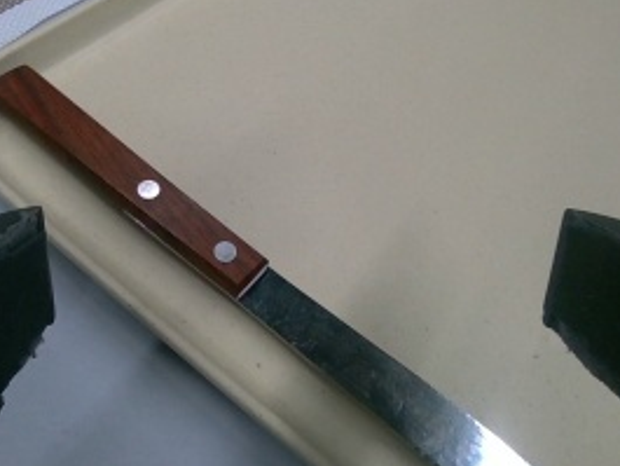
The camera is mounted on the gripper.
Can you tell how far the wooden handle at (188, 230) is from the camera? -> roughly 13.3 centimeters
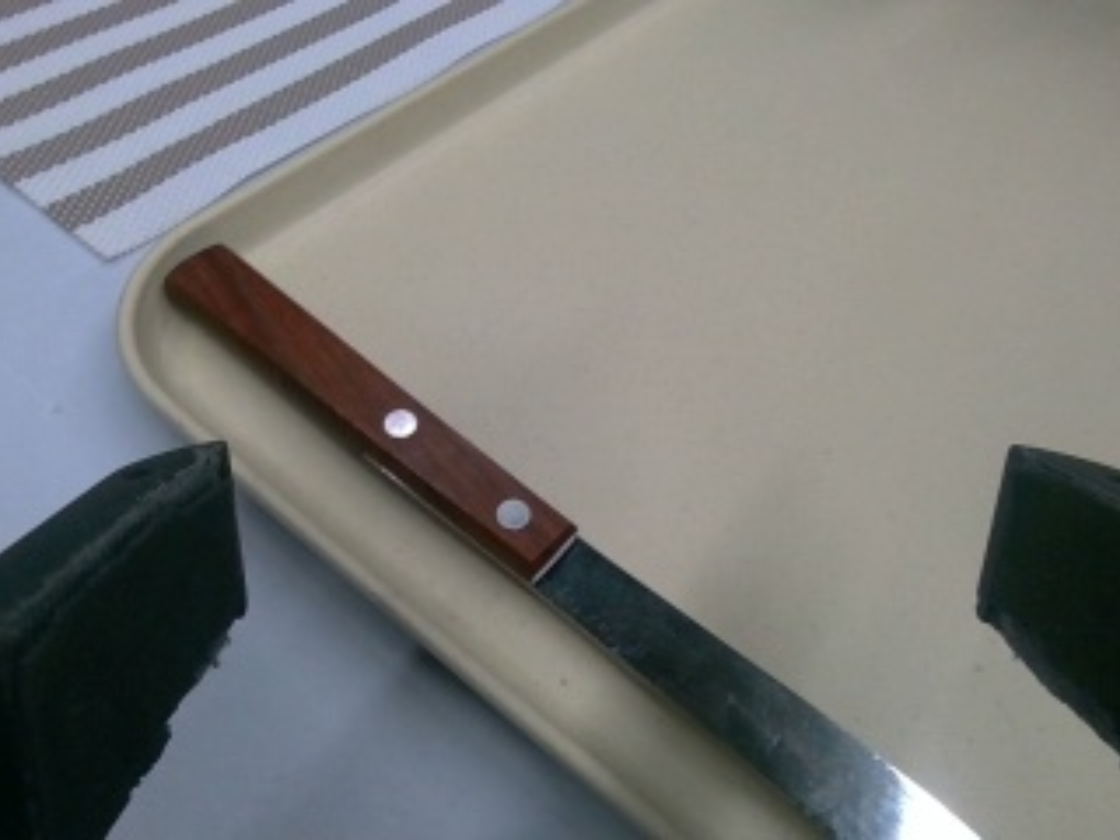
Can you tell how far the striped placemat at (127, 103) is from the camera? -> roughly 20.4 centimeters
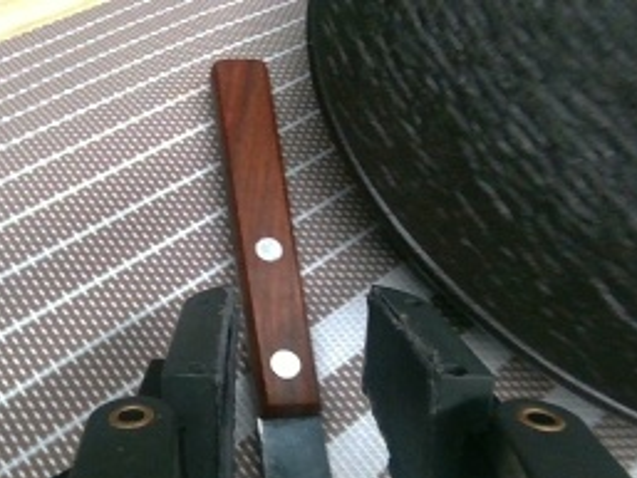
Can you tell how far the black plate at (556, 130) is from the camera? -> roughly 14.9 centimeters
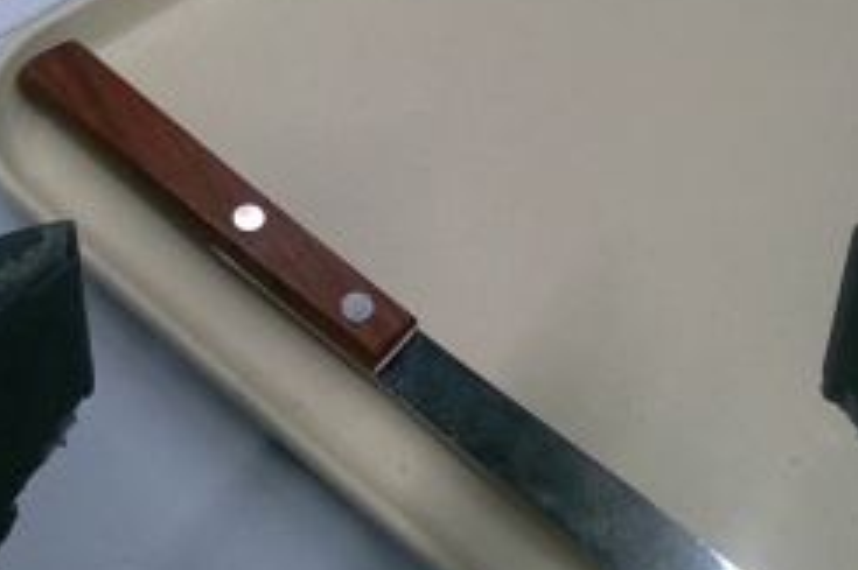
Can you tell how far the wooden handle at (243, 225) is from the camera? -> roughly 14.4 centimeters
